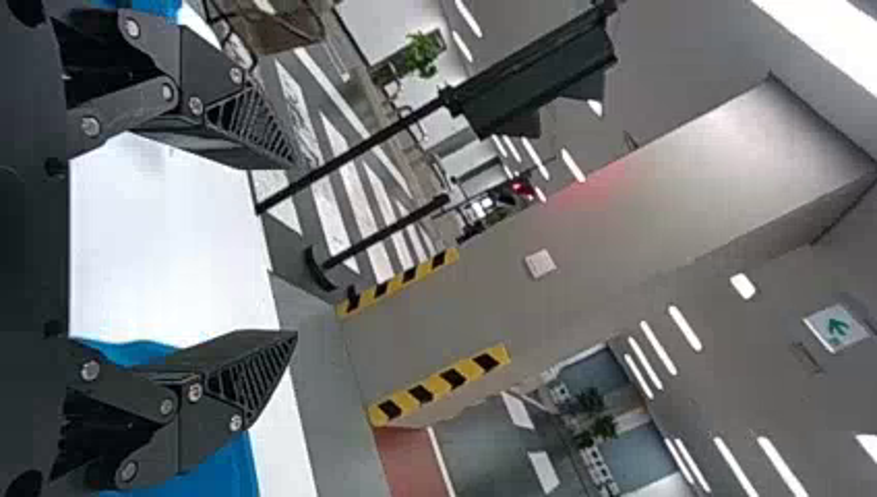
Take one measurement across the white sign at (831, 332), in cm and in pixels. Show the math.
Actual span ≈ 23.5 cm
Opposite edges: (822, 342), (849, 314)
Span in pixels = √((849 - 822)² + (342 - 314)²) = 39 px
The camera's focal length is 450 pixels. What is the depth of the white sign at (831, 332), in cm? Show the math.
Distance = focal length × actual span / span in pixels = 450 × 23.5 / 39 = 271.2 cm
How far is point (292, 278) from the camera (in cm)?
238.4
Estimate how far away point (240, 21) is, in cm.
219.8
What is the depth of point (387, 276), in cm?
405.1
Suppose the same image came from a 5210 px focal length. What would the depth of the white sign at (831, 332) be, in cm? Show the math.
Distance = focal length × actual span / span in pixels = 5210 × 23.5 / 39 = 3139.4 cm
